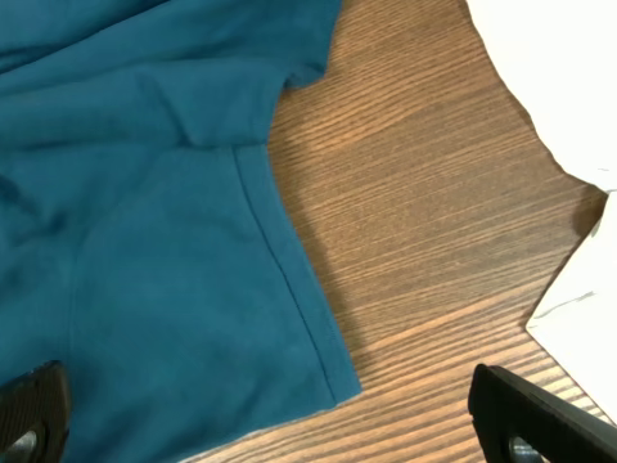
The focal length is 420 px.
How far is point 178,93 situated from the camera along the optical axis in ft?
0.874

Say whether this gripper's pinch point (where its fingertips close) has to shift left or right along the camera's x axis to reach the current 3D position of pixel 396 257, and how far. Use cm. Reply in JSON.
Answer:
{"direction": "right", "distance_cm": 6.1}

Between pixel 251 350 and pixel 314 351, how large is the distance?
0.040 metres

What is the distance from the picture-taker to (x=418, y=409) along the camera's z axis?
10.29 inches

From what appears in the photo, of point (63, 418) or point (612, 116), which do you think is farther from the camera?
point (612, 116)

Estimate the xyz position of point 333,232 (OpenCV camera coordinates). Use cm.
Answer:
(1.5, 0.0, 26.5)

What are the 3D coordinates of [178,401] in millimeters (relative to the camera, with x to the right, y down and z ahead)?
(-85, 111, 265)

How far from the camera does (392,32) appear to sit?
264 millimetres

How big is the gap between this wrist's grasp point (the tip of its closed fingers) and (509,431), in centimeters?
4.8

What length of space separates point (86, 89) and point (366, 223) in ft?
0.669

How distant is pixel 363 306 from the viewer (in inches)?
10.37

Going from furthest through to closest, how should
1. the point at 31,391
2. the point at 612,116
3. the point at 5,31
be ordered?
the point at 5,31
the point at 612,116
the point at 31,391

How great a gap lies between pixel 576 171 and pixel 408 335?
13.7 centimetres

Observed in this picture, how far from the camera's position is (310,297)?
0.254 meters

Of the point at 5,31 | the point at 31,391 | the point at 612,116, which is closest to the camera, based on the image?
the point at 31,391

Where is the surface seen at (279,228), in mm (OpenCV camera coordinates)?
(-18, -2, 260)

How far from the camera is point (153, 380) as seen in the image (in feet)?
0.877

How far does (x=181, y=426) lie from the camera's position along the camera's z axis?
264 millimetres

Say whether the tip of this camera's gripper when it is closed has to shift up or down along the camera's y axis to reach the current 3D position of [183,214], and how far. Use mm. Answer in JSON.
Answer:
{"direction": "up", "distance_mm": 46}

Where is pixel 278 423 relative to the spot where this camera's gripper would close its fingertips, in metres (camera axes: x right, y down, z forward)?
(-0.012, 0.083, 0.160)

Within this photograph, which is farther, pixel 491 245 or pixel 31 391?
pixel 491 245

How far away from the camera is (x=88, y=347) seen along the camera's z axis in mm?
270

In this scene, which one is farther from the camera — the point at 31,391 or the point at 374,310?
the point at 374,310

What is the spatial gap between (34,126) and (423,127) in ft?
0.837

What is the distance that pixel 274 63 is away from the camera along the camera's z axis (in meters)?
0.265

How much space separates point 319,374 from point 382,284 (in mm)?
67

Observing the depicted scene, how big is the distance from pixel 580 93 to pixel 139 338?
31.0cm
